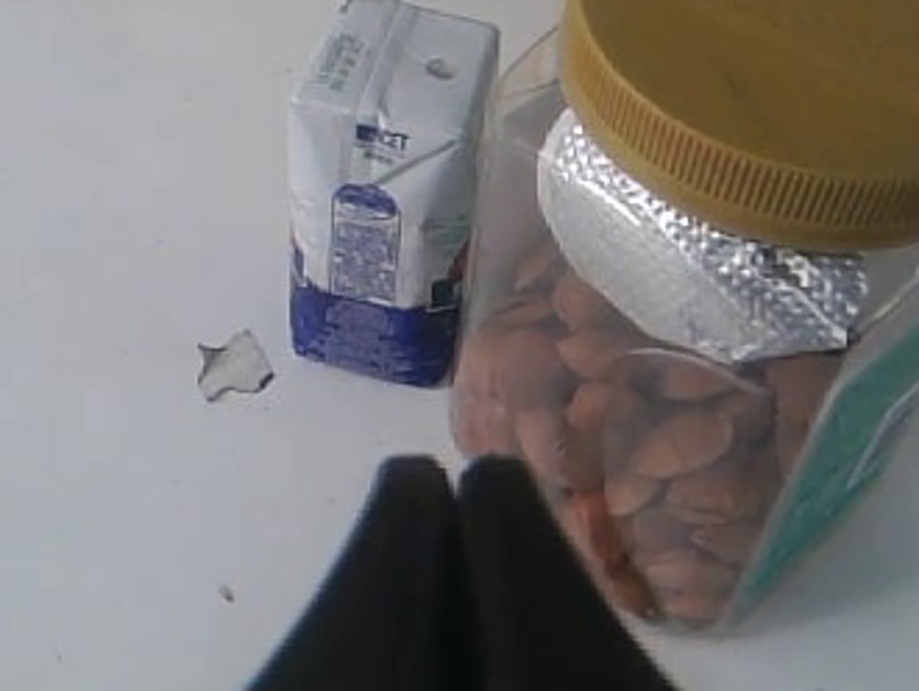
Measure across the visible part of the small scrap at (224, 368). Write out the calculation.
True size: about 1.9 cm
Edges: (198, 377), (265, 356)
Size in the image = sqrt((265 - 198)^2 + (377 - 356)^2) = 70 px
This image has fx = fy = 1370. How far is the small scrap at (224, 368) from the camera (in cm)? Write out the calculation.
Depth = focal length * true size / size in the image = 1370 * 1.9 / 70 = 37.2 cm
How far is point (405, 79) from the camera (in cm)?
32.6
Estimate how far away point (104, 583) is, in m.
0.336
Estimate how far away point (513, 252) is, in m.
0.304
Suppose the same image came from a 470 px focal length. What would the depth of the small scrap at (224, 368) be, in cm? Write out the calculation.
Depth = focal length * true size / size in the image = 470 * 1.9 / 70 = 12.8 cm
